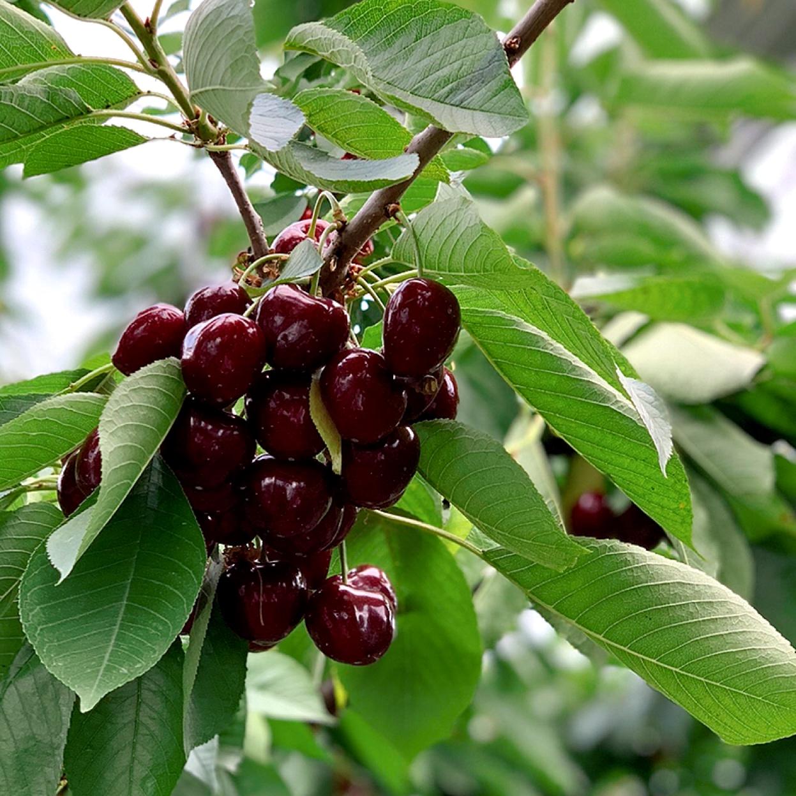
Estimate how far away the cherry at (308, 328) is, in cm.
86.5
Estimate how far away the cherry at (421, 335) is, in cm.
85.9
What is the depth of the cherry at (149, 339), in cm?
87.8
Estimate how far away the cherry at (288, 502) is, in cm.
86.7
